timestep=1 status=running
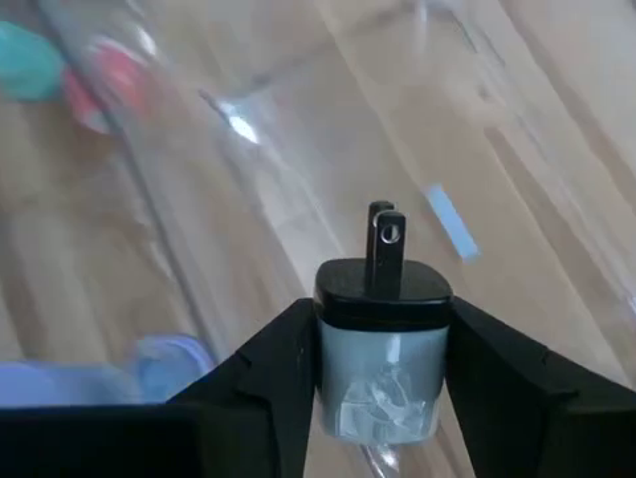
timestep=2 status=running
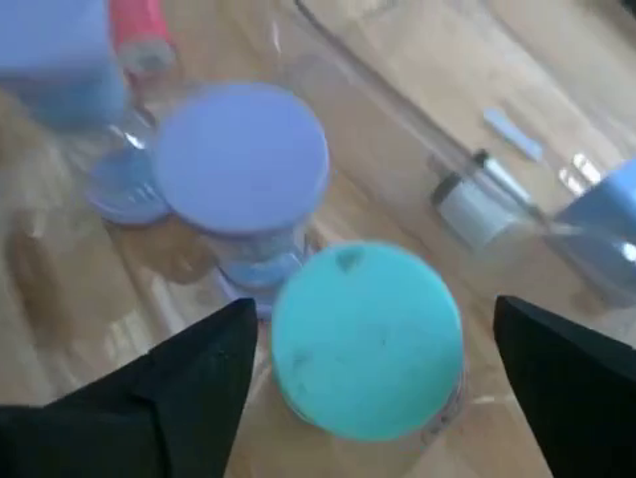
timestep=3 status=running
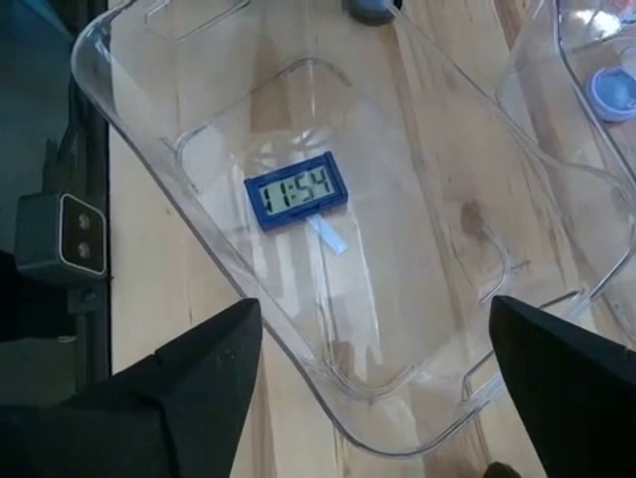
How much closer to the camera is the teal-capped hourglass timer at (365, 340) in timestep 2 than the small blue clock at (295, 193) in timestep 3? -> 193 mm
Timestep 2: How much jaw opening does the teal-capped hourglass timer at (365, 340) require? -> approx. 41 mm
